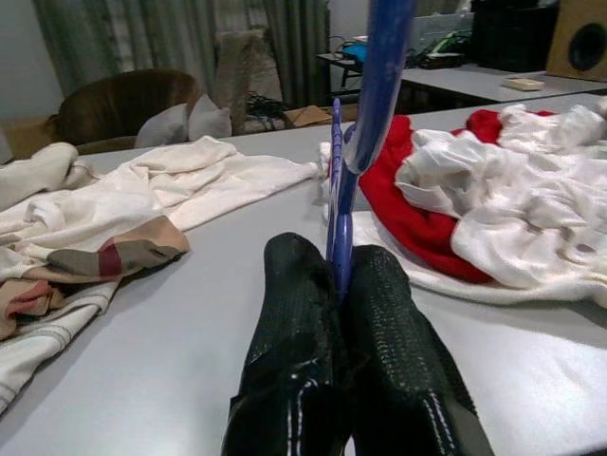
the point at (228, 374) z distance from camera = 257 mm.
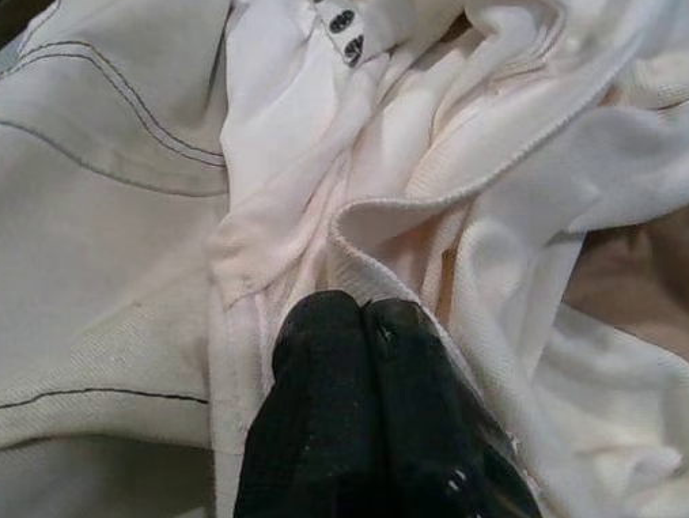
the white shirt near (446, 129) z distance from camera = 131 mm.
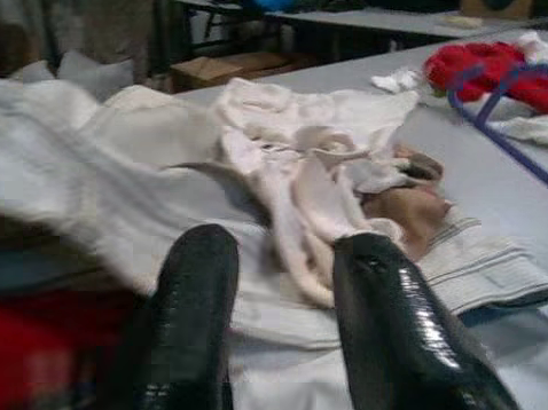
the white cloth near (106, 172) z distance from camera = 199 mm.
